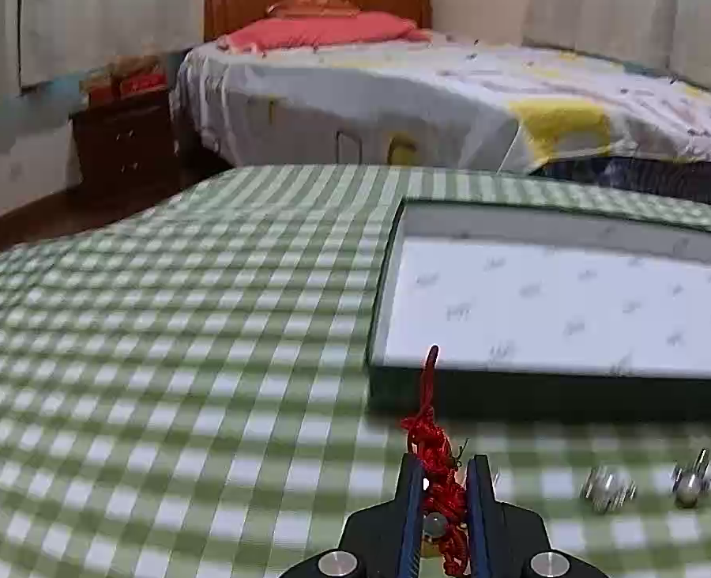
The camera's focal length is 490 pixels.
1. From the camera, how far is the surface at [500, 281]? No need to be exact.
34cm.
2. The surface at [374, 357] vs the red knotted charm at [438, 474]: is the first one farther from the camera? Return a boolean.
True
3. How far into the scene is the surface at [671, 261], counting from the camera? No need to be exact.
37cm.
4. Camera distance of the surface at [258, 527]? No need to be exact.
19cm.
5. Range to the surface at [137, 367]? No need to be exact.
29cm.
6. Give me the depth of the surface at [103, 255]. No need to be exact.
43cm.
7. Please tell me the depth of the surface at [710, 10] as seen from the camera. No need to be exact.
126cm.
8. How far would I have to move to get from the red knotted charm at [438, 474] to the surface at [137, 367] in a straight line? No need to be exact.
23cm.
